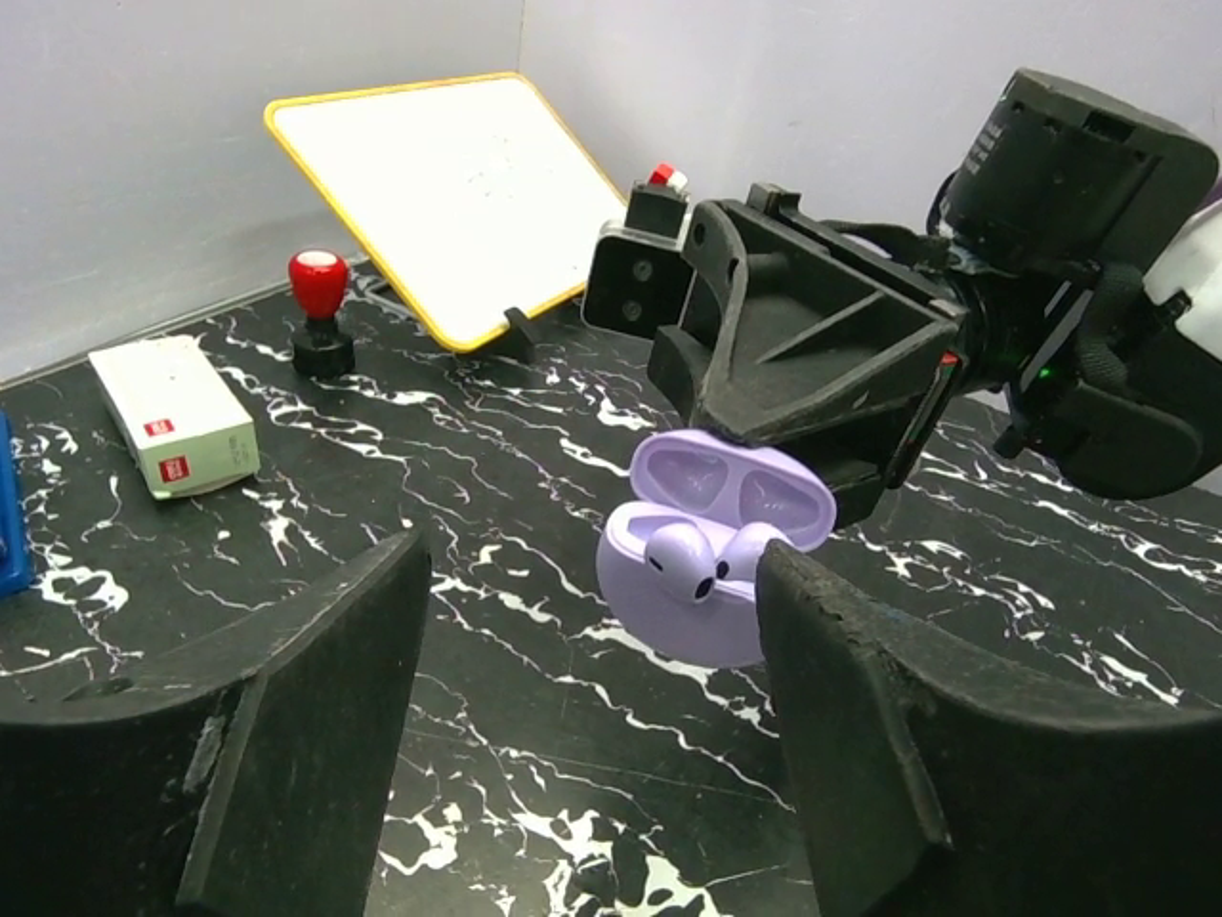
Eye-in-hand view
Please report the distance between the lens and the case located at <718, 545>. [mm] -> Maybe 165 millimetres.
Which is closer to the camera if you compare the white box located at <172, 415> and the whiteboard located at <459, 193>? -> The white box is closest.
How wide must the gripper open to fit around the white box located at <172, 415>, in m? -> About 0.057 metres.
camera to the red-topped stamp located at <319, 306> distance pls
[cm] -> I'd say 47.7 centimetres.
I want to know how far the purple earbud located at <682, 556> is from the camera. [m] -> Around 0.159 metres.
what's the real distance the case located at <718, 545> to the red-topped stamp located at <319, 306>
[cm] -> The distance is about 39.1 centimetres.
